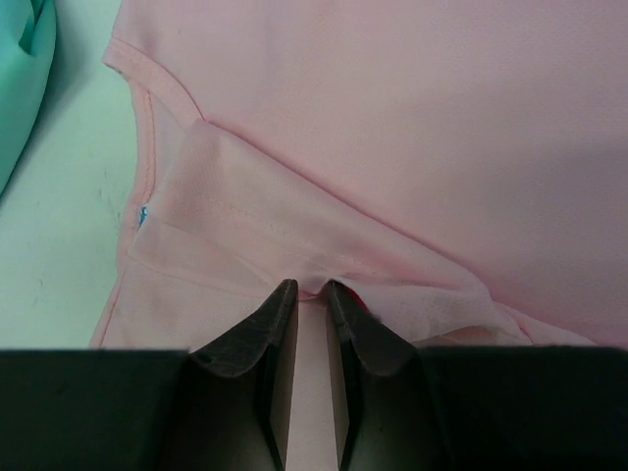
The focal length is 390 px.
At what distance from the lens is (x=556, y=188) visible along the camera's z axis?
119 millimetres

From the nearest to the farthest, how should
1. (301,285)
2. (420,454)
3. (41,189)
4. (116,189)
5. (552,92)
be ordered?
(420,454), (552,92), (301,285), (116,189), (41,189)

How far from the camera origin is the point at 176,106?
0.634ft

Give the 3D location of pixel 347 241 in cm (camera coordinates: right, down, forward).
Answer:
(1.4, 0.3, 14.9)

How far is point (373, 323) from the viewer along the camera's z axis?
96 mm

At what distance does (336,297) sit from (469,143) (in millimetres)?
69

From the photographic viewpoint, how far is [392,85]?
0.142 metres

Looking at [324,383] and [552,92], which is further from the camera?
[324,383]

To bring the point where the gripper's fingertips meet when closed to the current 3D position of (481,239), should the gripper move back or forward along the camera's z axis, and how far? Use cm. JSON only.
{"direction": "back", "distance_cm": 1.9}

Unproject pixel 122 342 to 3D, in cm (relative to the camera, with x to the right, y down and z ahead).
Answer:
(-10.9, 6.3, 22.1)

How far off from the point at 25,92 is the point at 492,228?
25.6 centimetres

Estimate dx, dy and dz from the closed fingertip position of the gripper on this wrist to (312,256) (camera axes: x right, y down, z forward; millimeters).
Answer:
(3, -10, 8)

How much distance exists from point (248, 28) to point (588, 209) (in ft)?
0.496

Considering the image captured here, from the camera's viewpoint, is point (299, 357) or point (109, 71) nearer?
point (299, 357)

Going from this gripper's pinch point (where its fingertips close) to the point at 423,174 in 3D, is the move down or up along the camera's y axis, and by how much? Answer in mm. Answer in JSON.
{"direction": "up", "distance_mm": 40}

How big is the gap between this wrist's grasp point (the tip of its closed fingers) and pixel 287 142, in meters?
0.060

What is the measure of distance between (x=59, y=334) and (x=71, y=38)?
0.619 ft

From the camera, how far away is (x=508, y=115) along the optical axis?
124 millimetres

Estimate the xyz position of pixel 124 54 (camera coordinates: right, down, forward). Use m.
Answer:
(-0.103, -0.099, 0.210)

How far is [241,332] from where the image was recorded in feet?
0.302

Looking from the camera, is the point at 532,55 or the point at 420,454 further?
the point at 532,55

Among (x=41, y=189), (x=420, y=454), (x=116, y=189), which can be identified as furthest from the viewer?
(x=41, y=189)

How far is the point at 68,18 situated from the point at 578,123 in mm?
281

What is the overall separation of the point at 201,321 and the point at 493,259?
0.446 feet

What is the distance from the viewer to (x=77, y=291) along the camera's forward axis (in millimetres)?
241

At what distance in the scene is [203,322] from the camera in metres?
0.191

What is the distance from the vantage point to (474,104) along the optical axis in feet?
0.423
